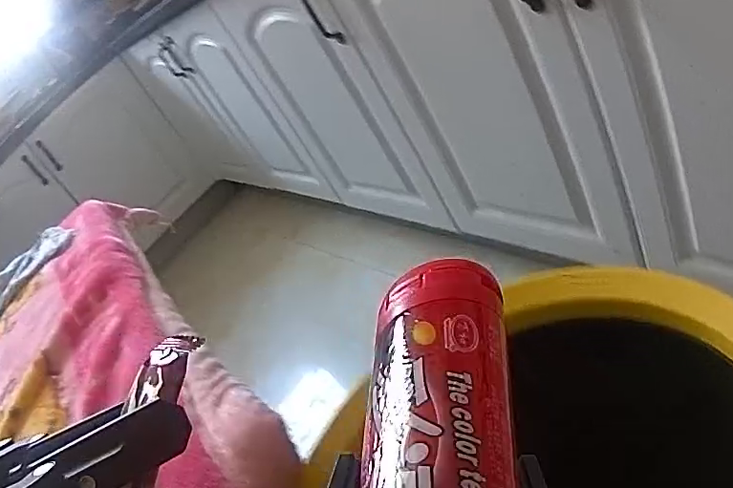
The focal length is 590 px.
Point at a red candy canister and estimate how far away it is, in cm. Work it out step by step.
Pixel: (447, 467)
Endpoints: (361, 466), (515, 466)
Apparent size = 515 - 361 = 154 px
Real size ≈ 2.9 cm
Distance from the camera = focal length · real size / apparent size = 590 · 2.9 / 154 = 11.1 cm
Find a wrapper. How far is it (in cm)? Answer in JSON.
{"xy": [161, 376], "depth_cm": 17.2}
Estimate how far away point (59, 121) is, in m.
1.493
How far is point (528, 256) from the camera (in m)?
1.089
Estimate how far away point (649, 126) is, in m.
0.597
